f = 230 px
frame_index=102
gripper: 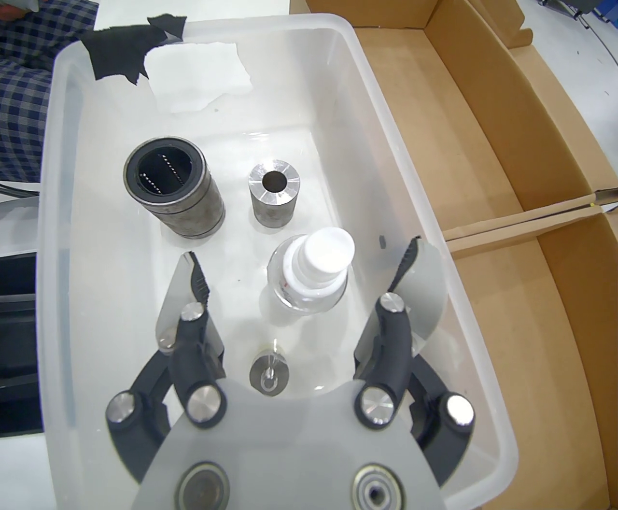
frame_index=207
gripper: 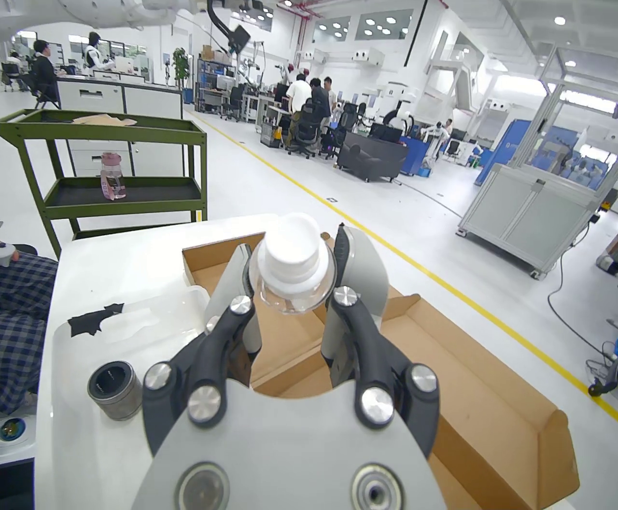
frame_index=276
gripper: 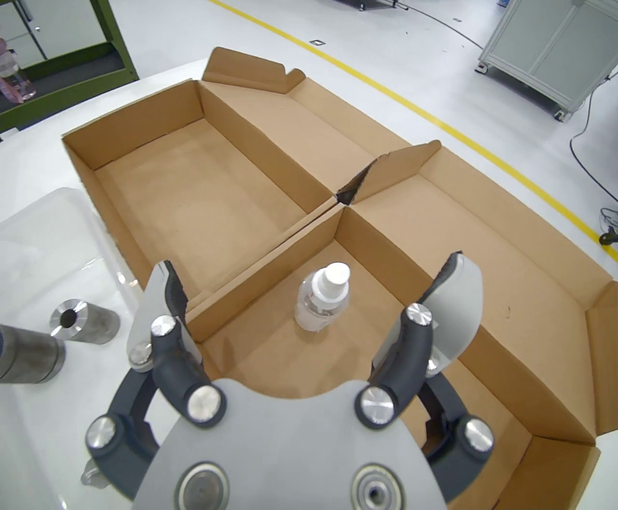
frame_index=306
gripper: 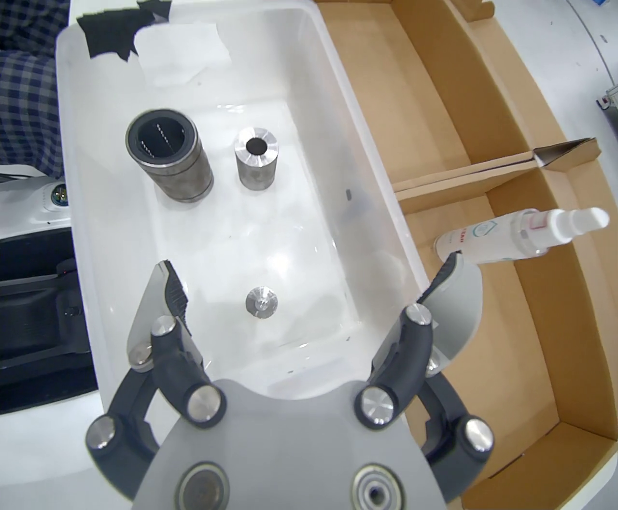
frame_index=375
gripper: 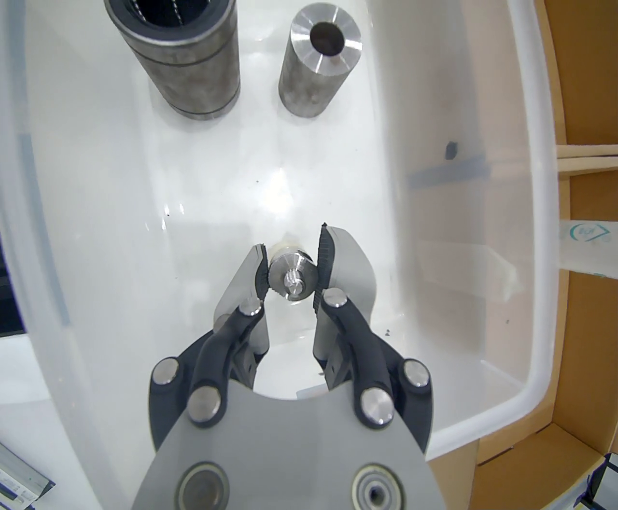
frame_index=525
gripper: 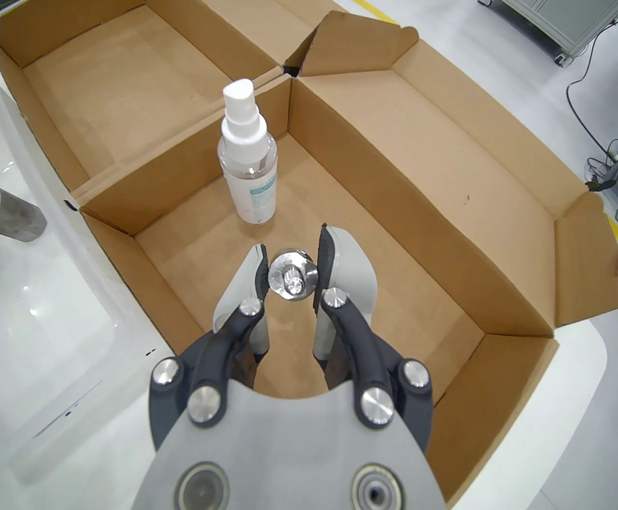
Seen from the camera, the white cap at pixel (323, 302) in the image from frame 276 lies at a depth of one hundred fifty-seven millimetres.
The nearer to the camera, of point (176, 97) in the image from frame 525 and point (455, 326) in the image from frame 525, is point (455, 326) in the image from frame 525.
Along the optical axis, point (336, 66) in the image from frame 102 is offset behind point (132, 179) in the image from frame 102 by thirty-two millimetres.
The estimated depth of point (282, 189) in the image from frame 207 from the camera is two thousand five hundred seventy-eight millimetres.
